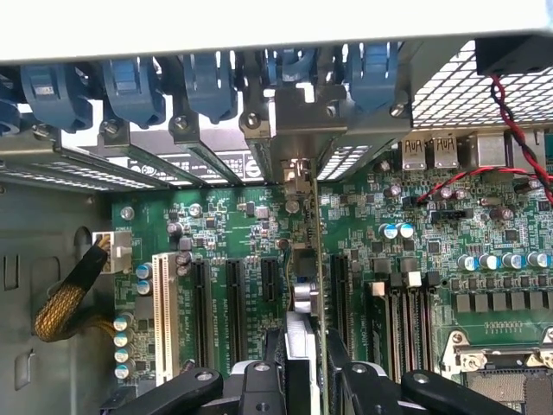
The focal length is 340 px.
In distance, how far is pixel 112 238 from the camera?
184mm

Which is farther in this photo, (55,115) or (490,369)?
(490,369)

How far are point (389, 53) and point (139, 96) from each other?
0.202 ft

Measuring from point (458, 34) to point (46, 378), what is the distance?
201mm

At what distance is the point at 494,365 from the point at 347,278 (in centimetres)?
10.0

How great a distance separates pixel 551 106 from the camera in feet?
0.470

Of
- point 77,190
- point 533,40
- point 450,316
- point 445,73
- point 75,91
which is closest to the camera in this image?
point 533,40

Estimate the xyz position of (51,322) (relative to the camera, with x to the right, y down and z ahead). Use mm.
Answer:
(-91, 45, 137)

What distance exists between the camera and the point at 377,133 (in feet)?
0.320

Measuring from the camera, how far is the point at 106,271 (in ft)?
0.595

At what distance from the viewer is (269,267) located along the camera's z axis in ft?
0.641

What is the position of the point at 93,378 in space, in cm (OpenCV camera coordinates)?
(-10.3, 9.4, 19.0)

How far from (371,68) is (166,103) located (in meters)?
0.055

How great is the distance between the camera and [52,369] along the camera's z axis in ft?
0.527

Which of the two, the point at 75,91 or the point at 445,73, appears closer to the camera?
the point at 75,91

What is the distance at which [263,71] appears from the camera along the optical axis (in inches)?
3.64

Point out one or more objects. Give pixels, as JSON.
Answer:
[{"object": "flat green gpu card", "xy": [303, 286]}]

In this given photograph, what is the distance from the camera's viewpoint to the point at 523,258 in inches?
7.83
